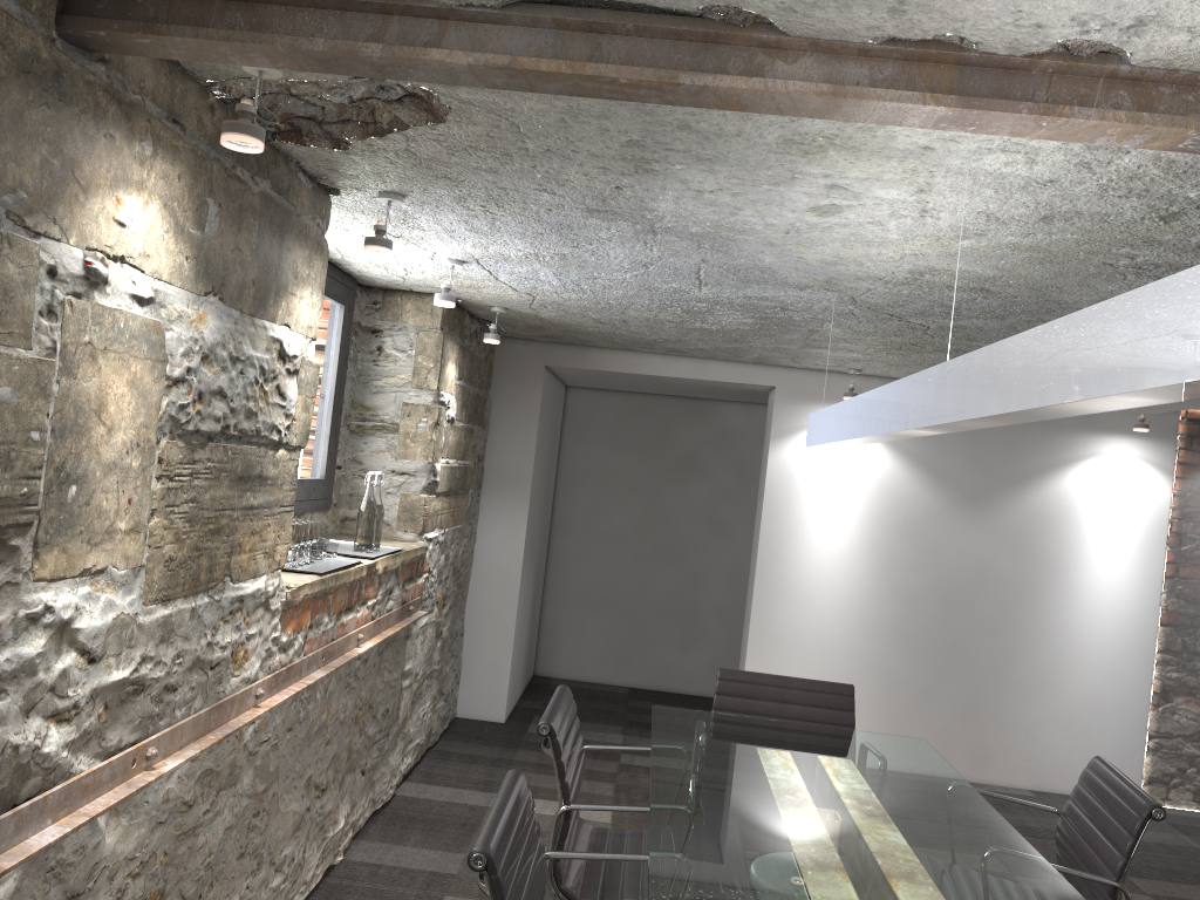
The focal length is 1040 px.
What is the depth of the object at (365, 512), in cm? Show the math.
Edges: (367, 472), (366, 552)
Physical span ~ 29.8 cm
Span in the image = sqrt((367 - 366)**2 + (552 - 472)**2) = 80 px
Depth = focal length * physical span / span in the image = 1040 * 29.8 / 80 = 387.4 cm
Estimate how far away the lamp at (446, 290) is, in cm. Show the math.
Edges: (455, 258), (442, 307)
Physical span ~ 18.0 cm
Span in the image = sqrt((455 - 442)**2 + (307 - 258)**2) = 51 px
Depth = focal length * physical span / span in the image = 1040 * 18.0 / 51 = 367.1 cm
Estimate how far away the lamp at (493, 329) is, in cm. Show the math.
Edges: (497, 306), (490, 344)
Physical span ~ 17.5 cm
Span in the image = sqrt((497 - 490)**2 + (344 - 306)**2) = 39 px
Depth = focal length * physical span / span in the image = 1040 * 17.5 / 39 = 466.7 cm
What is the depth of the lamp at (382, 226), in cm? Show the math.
Edges: (393, 190), (376, 252)
Physical span ~ 17.0 cm
Span in the image = sqrt((393 - 376)**2 + (252 - 190)**2) = 64 px
Depth = focal length * physical span / span in the image = 1040 * 17.0 / 64 = 276.2 cm
